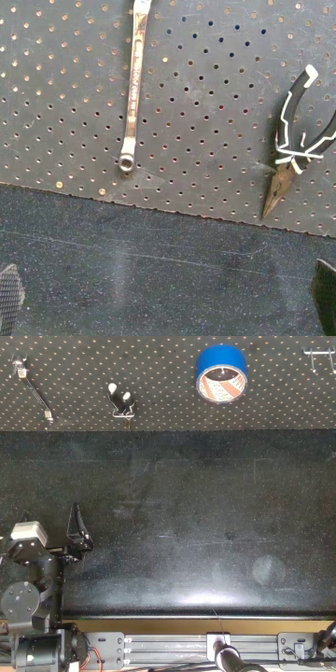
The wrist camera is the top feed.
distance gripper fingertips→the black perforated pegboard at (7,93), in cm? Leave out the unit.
30.7
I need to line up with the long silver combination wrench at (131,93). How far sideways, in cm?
left 4.4
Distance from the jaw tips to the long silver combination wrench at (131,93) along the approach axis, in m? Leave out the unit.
0.241
